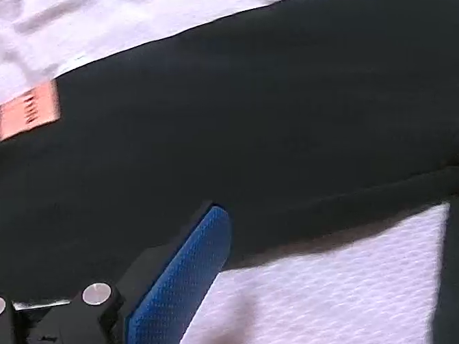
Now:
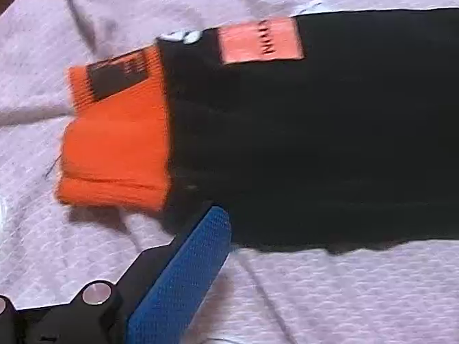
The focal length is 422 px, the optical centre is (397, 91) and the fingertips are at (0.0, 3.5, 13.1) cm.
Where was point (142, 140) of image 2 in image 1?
out of view
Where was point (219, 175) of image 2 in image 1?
[8, 243]
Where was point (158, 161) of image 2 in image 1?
out of view
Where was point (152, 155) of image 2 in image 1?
out of view
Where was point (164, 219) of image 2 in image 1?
out of view
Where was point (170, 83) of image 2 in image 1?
out of view
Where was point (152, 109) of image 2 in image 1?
out of view
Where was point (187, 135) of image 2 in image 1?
out of view
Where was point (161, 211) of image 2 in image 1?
out of view
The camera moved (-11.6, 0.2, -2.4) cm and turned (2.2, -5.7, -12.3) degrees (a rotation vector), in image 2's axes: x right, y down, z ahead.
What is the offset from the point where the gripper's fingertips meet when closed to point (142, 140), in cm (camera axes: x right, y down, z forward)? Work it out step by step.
Same point in image 1: out of view, so can't triangulate
Depth by eye ≈ 15.0 cm
Right of the camera ≈ -10.5 cm
Down from the camera ≈ 2.0 cm
Offset = (right, down, depth) − fingertips = (-10.5, 2.0, 15.0) − (0.0, 3.5, 13.1) = (-10.5, -1.5, 1.9) cm
Would closing now pinch that exact spot? no
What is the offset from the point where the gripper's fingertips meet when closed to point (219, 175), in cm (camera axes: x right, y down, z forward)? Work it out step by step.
Same point in image 1: (8, 243)
Lens distortion: too large to triangulate
Depth by eye ≈ 15.5 cm
Right of the camera ≈ -7.1 cm
Down from the camera ≈ 3.4 cm
Offset = (right, down, depth) − fingertips = (-7.1, 3.4, 15.5) − (0.0, 3.5, 13.1) = (-7.1, -0.1, 2.4) cm
Would closing now pinch that exact spot? no
